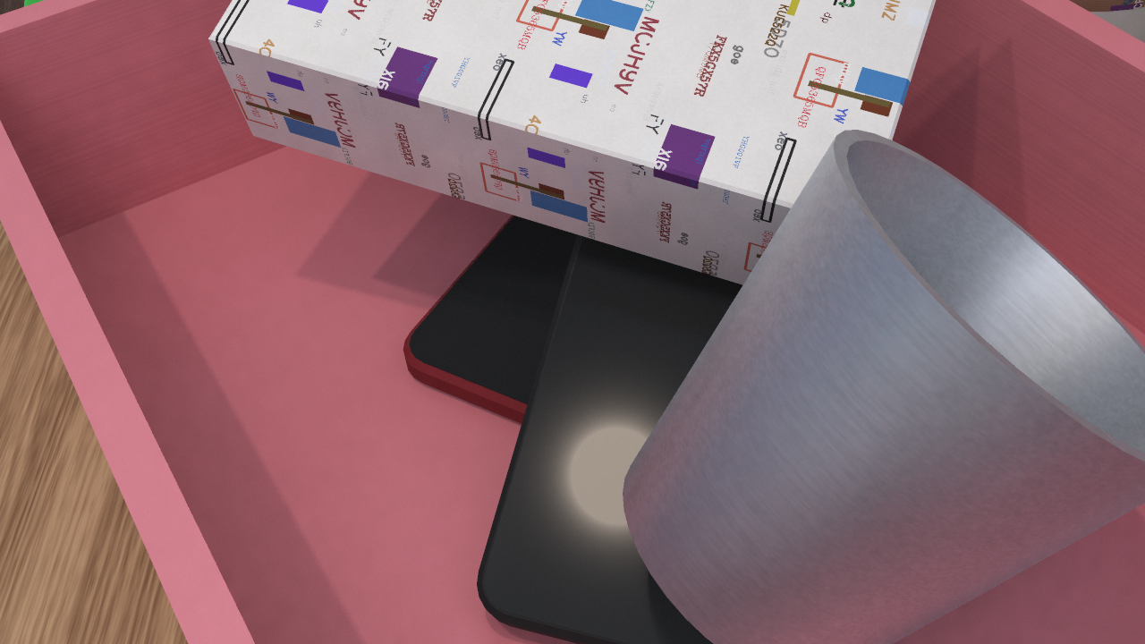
Is pixel <53, 186> further back in the scene than the cup at <886, 416>?
Answer: Yes
Taking 14 centimeters as the threshold, is pixel <797, 133> beyond it from the camera?
Answer: Yes
What's the camera's distance to pixel <382, 167>?
Answer: 31.4 centimeters
Find the distance between pixel <972, 494> and the camera.
Answer: 19.7 centimeters
What's the camera depth reading for pixel <1, 66>?
Answer: 35.4 centimeters
What's the camera's distance to pixel <1131, 521>?
Answer: 29.9 centimeters
need distance pixel <1, 66> to the cup at <886, 416>
Answer: 27.8 centimeters
Guess how far pixel <491, 86> is from the lens.
Answer: 27.9 centimeters
